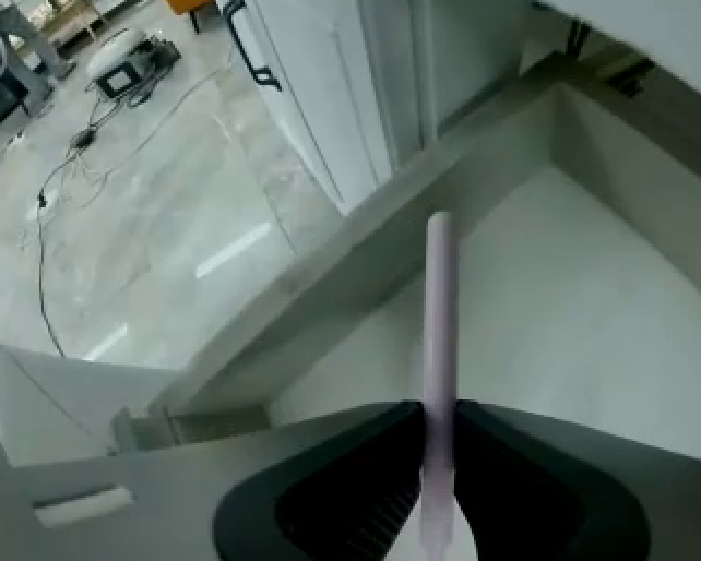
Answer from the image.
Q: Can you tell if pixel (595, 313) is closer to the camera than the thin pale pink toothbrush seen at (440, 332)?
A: No.
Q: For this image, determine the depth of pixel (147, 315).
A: 86.2 cm.
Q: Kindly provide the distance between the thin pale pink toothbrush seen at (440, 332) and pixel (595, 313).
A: 8.7 cm.
